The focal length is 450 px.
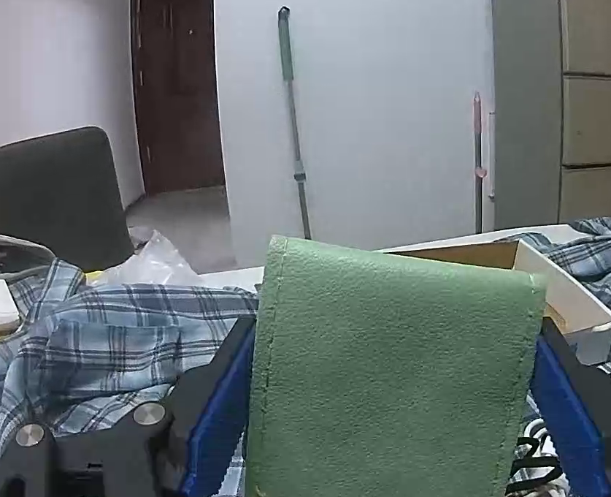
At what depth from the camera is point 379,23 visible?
134.0 centimetres

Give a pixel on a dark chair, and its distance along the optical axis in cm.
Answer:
(55, 194), 94.2 cm

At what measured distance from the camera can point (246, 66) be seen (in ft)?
4.524

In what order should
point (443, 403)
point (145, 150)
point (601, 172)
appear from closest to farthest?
point (443, 403), point (601, 172), point (145, 150)

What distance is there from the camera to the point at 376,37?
135.7 centimetres

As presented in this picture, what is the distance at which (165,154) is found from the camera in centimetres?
405.6

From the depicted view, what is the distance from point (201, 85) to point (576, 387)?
4171 millimetres

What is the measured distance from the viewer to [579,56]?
36.22 inches

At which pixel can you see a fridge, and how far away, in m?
(606, 20), 0.875 m

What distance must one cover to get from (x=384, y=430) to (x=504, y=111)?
4.945ft

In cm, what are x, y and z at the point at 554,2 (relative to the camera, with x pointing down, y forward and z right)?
(-64.6, 91.5, 63.2)

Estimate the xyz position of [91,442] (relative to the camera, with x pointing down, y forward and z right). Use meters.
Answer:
(0.038, 0.075, -0.043)

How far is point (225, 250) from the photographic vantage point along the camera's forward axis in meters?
2.748

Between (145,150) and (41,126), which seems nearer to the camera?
(41,126)

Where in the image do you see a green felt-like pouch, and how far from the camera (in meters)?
[387,400], 0.097 meters

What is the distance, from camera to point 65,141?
93.0 cm

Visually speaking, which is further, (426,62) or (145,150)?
(145,150)

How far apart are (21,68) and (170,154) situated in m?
2.096

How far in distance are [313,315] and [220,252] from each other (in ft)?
8.799

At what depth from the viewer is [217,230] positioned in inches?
122.51
